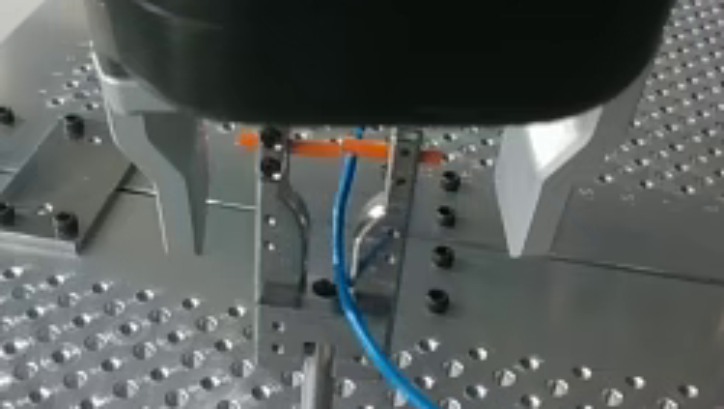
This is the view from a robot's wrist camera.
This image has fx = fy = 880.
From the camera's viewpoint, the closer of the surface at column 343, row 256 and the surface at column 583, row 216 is the surface at column 343, row 256.
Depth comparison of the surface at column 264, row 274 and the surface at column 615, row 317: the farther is the surface at column 615, row 317.
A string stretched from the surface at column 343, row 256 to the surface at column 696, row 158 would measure 14 inches.
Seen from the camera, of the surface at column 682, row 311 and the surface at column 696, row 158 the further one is the surface at column 696, row 158.
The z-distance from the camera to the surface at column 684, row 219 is 17 inches.
